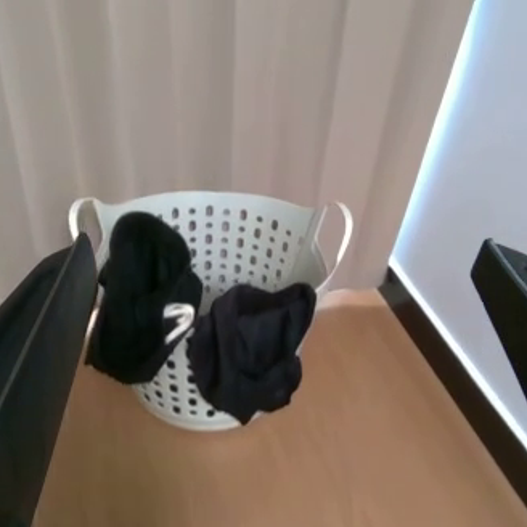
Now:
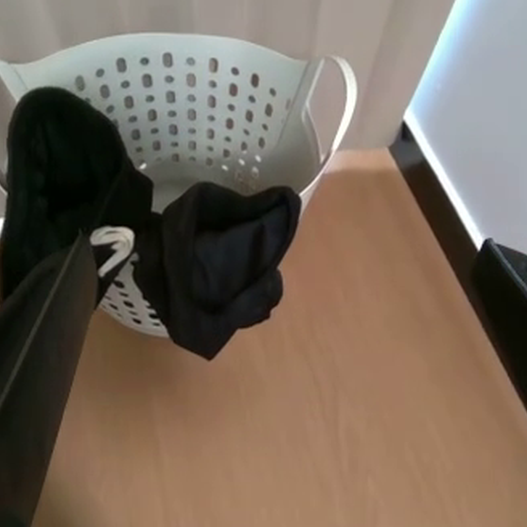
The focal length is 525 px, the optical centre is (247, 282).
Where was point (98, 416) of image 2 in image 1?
[135, 499]
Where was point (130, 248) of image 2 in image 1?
[190, 321]
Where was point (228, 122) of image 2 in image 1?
[252, 259]
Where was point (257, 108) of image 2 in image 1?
[276, 246]
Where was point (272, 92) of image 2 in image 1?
[288, 233]
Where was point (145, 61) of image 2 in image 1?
[192, 211]
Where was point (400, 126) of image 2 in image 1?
[386, 270]
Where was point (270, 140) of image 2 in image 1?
[286, 270]
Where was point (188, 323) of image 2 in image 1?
[231, 386]
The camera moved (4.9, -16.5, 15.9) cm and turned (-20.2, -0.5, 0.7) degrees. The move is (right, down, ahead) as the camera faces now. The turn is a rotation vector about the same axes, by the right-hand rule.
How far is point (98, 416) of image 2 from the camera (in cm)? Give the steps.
Match in image 1: (135, 499)
Lens distortion: small
With the camera's turn undone = (135, 499) rotated by (20.2, 0.5, -0.7) degrees = (149, 304)
Disparity in y = 304 − 416 = -112 px
Pixels from centre = 304 − 282 = 22 px
Depth = (focal length × move down − pixels from centre × move ahead) ÷ disparity = (525 × (-16.5) − 22 × 15.9) ÷ (-112) = (-8662.5 − 349.8) ÷ (-112) = -9012.3 ÷ (-112) = 80.5 cm
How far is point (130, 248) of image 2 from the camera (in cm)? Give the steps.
Match in image 1: (190, 321)
Lens distortion: small
With the camera's turn undone = (190, 321) rotated by (20.2, 0.5, -0.7) degrees = (192, 133)
Disparity in y = 133 − 248 = -115 px
Pixels from centre = 133 − 282 = -149 px
Depth = (focal length × move down − pixels from centre × move ahead) ÷ disparity = (525 × (-16.5) − (-149) × 15.9) ÷ (-115) = (-8662.5 − (-2369.1)) ÷ (-115) = -6293.4 ÷ (-115) = 54.7 cm
